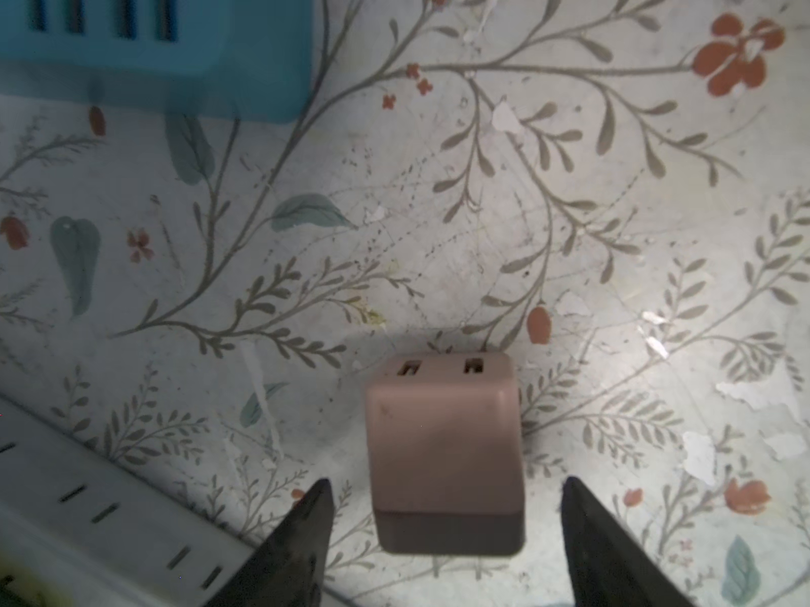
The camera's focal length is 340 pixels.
### Rotate this image 180 degrees: would the white power strip at 82,534 then appear lower than the blue square socket block at 204,57?
no

### Which way would a fan aimed from the blue square socket block at 204,57 at the white power strip at 82,534 push the air, right or left as seen by the camera?
left

### If a depth map placed the white power strip at 82,534 at the distance where the blue square socket block at 204,57 really is, would the mapped distance for the white power strip at 82,534 be too low or too high?
too low

### If the blue square socket block at 204,57 started tipping sideways toward the white power strip at 82,534, which side of the blue square socket block at 204,57, left or right as the camera sees it, would need a brace?
left

